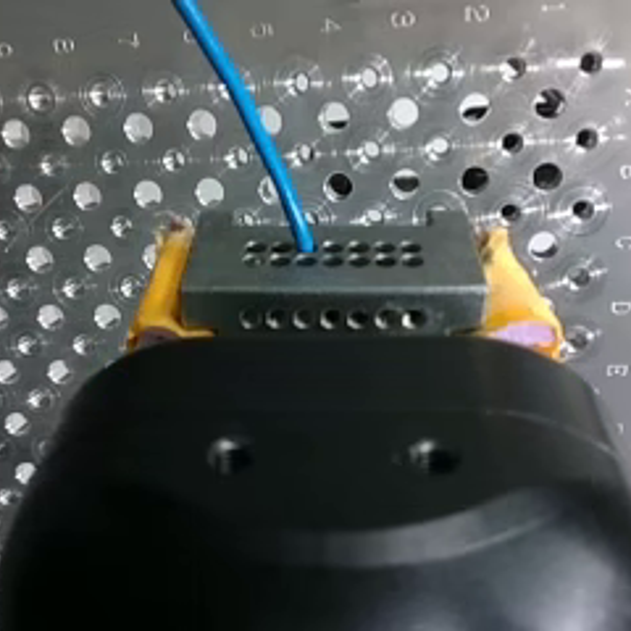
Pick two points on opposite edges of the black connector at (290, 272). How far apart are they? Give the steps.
Physical span ~ 4.7 cm
Endpoints: (185, 272), (482, 272)
Span in the image = 482 - 185 = 297 px
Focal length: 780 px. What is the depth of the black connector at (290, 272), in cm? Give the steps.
Depth = focal length * physical span / span in the image = 780 * 4.7 / 297 = 12.3 cm
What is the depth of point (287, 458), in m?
0.076
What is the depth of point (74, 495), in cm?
7.6
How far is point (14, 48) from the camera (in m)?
0.238
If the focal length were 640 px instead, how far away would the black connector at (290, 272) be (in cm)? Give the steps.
Depth = focal length * physical span / span in the image = 640 * 4.7 / 297 = 10.1 cm
